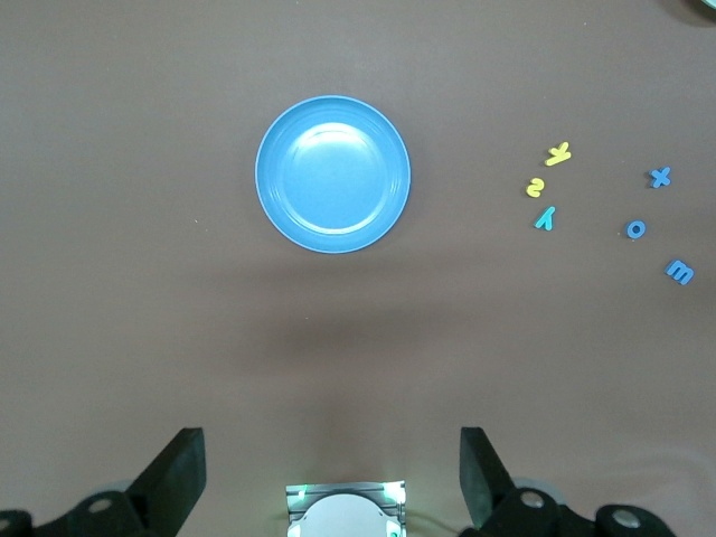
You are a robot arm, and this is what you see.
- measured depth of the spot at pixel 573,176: 23.0 in
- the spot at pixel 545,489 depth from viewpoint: 28.3 in
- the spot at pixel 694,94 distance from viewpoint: 22.1 in
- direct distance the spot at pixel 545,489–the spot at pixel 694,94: 24.7 in
